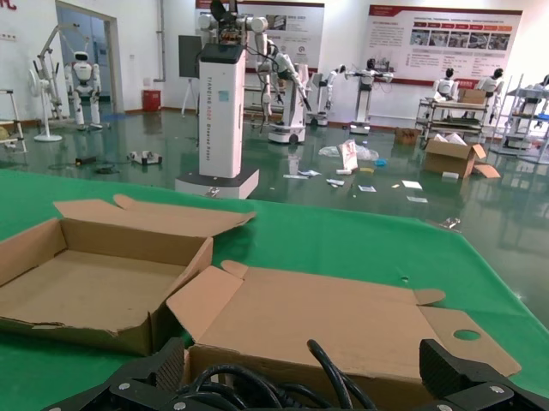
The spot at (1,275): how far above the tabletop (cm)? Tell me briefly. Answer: Its height is 1.7 cm.
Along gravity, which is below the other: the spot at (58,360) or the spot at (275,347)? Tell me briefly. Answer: It's the spot at (58,360).
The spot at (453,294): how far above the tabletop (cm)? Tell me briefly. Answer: It's 0.0 cm up.
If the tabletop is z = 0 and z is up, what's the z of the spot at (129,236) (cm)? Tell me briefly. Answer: Its height is 3.5 cm.
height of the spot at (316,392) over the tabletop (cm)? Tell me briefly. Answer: It's 3.5 cm up.
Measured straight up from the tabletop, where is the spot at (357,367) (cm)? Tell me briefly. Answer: It's 4.8 cm up.
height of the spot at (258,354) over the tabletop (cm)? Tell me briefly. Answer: Its height is 5.1 cm.
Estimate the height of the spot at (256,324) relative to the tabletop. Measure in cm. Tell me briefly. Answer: It's 4.0 cm up.
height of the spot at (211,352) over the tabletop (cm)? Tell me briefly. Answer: It's 5.0 cm up.
